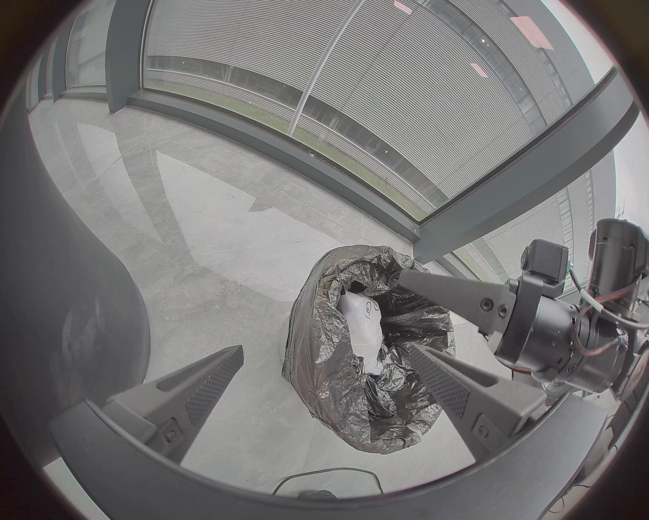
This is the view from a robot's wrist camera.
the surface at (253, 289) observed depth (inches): 13.5
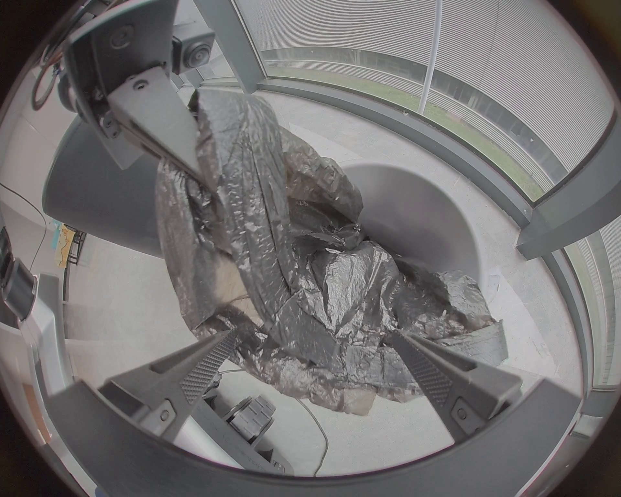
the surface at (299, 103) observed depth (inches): 23.9
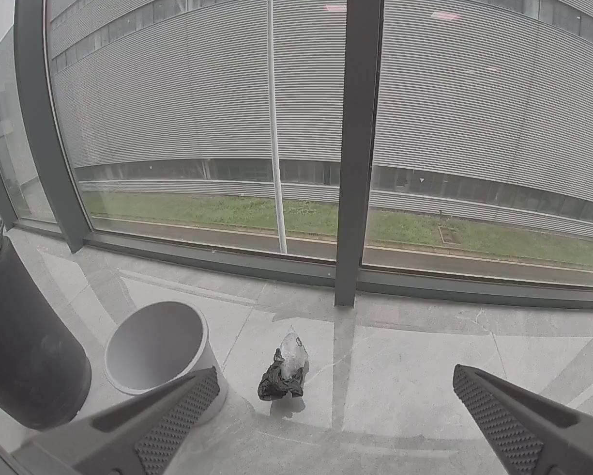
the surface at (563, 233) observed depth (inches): 23.2
